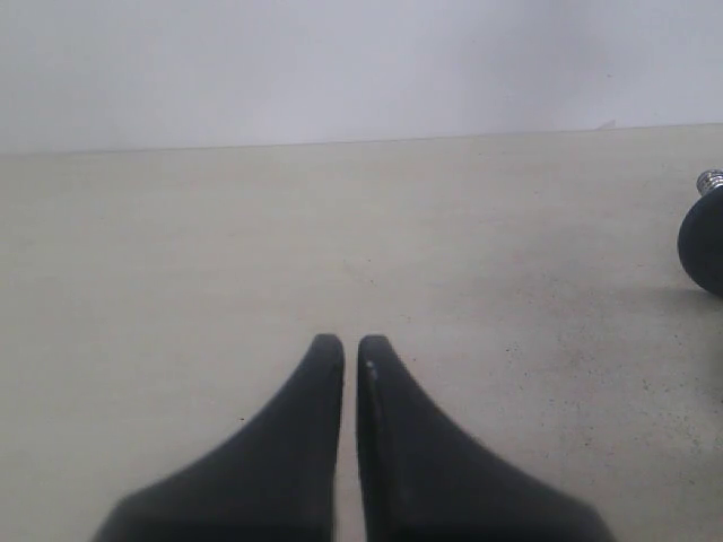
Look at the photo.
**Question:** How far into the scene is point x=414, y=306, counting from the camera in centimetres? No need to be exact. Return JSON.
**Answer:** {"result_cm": 42}

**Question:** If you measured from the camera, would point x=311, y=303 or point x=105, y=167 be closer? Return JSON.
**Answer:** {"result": "point x=311, y=303"}

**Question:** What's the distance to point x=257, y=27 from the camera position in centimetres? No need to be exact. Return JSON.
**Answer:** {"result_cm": 60}

